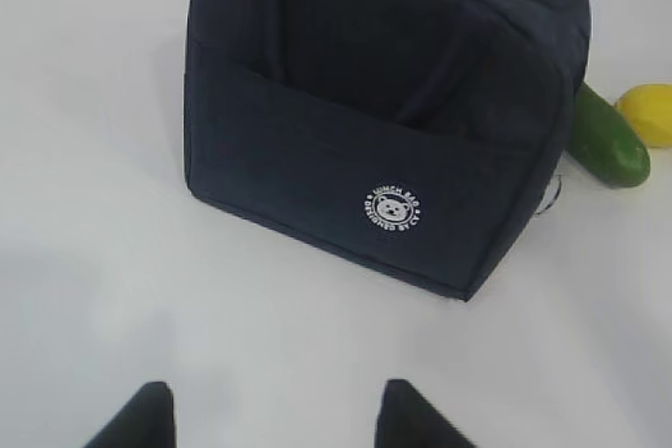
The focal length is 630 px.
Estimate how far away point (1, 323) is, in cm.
38.9
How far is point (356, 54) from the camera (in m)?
0.331
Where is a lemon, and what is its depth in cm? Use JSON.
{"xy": [649, 114], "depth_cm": 51.8}
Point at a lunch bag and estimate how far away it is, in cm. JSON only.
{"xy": [392, 116], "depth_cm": 34.2}
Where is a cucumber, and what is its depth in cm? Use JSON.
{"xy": [608, 142], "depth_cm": 48.3}
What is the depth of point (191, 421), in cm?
36.0
